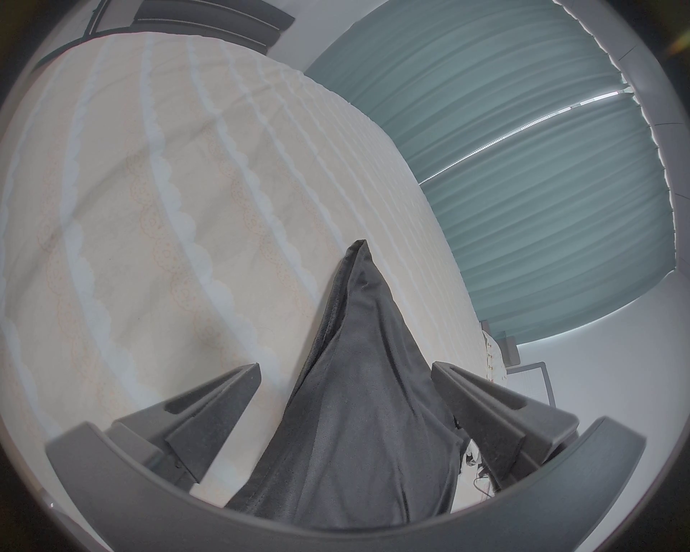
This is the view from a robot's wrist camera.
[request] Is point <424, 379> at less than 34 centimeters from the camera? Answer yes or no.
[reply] Yes.
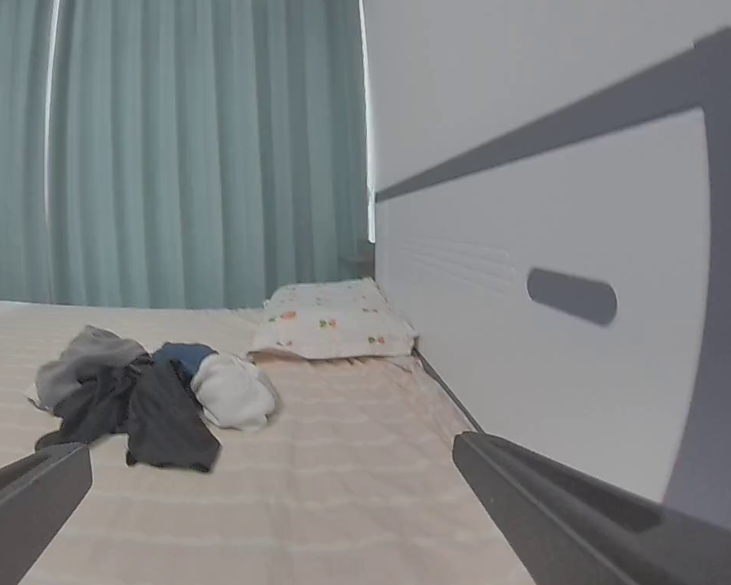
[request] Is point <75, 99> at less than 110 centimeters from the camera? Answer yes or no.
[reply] No.
